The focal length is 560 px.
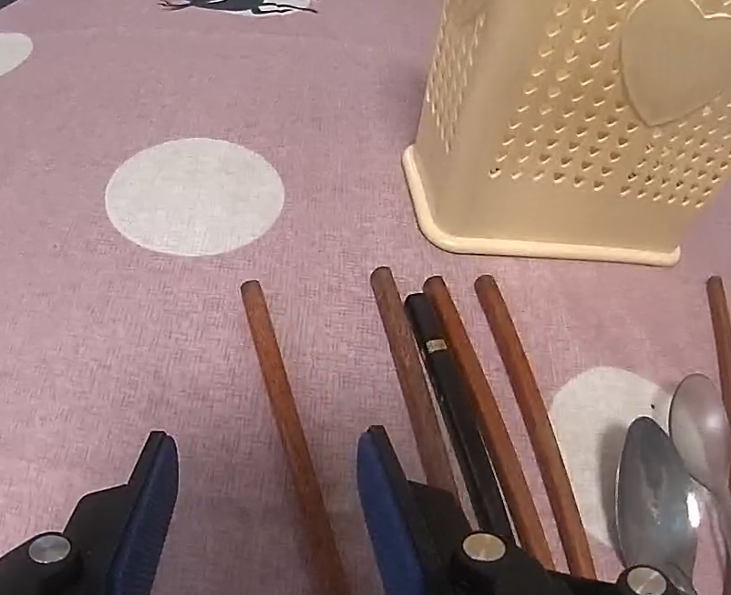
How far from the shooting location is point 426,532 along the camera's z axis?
0.08 meters

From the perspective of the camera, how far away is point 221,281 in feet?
0.61

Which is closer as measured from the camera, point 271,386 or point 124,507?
point 124,507

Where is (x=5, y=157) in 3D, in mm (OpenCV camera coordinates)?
(-160, -65, 208)

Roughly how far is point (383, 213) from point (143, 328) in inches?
4.06

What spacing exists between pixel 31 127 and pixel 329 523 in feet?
0.73

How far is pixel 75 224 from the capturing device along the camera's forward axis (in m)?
0.19

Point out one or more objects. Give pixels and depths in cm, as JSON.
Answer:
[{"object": "cream perforated holder", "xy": [612, 79], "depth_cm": 15.8}]

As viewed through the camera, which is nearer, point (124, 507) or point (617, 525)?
point (124, 507)

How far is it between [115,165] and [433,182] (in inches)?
5.20

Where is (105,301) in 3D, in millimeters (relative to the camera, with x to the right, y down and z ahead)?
(-87, 1, 173)

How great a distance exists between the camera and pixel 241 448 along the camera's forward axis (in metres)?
0.15

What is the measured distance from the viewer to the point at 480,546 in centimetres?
7.7

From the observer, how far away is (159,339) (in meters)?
0.17

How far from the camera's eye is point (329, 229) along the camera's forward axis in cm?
21.1

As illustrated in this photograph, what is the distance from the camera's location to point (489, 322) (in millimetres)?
196

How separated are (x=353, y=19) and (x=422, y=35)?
0.152 feet

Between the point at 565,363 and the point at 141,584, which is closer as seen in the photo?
the point at 141,584
